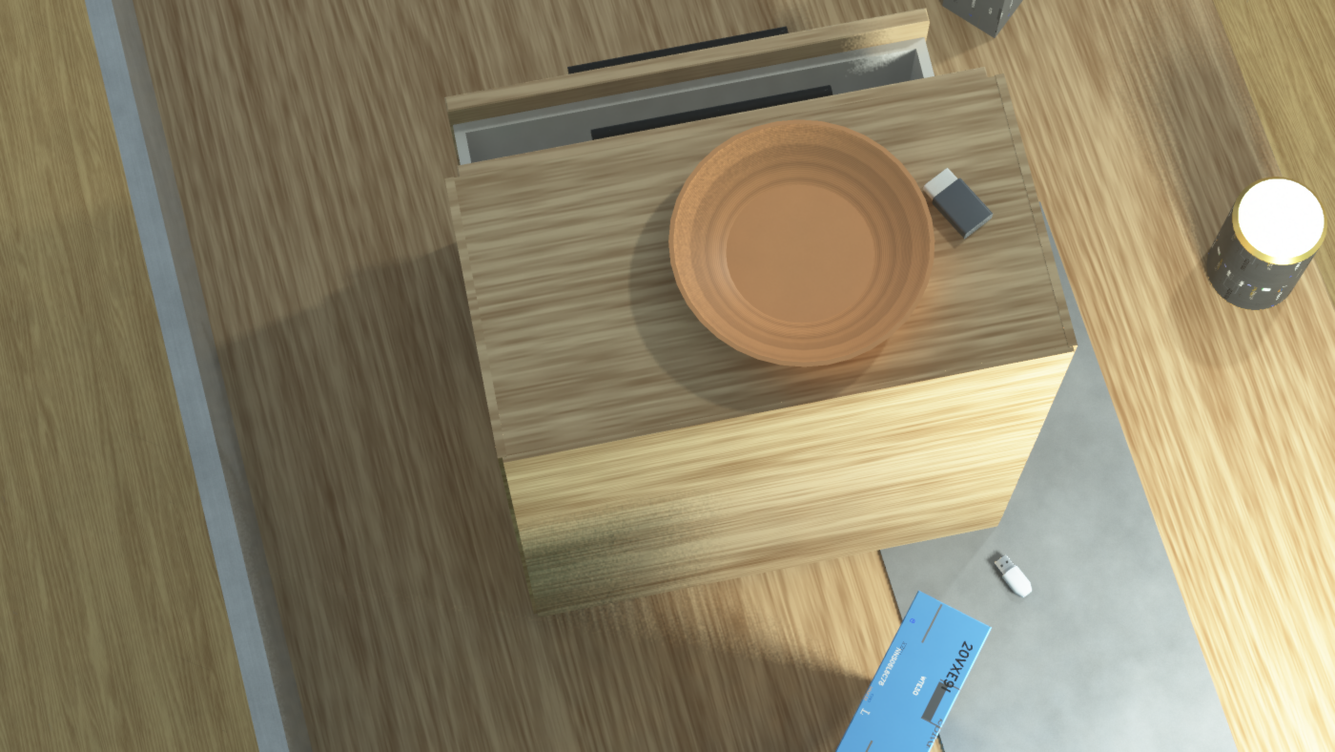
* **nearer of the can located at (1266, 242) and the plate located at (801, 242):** the plate
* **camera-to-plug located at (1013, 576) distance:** 1.97 m
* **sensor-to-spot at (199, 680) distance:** 2.69 m
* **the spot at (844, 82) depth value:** 1.89 m
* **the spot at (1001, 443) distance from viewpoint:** 1.77 m
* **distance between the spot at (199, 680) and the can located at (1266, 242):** 1.28 m
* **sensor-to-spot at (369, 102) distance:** 2.12 m
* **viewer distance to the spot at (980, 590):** 1.98 m
